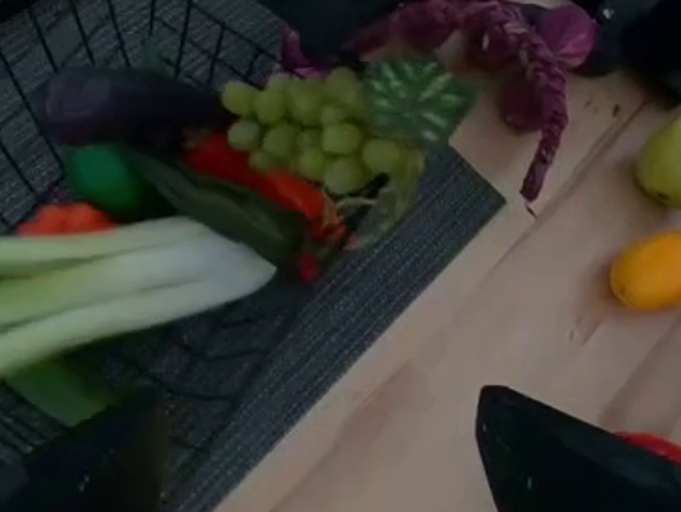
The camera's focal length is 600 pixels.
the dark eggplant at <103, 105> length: 10 cm
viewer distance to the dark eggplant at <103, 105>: 31 cm
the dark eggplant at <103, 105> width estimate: 4 cm
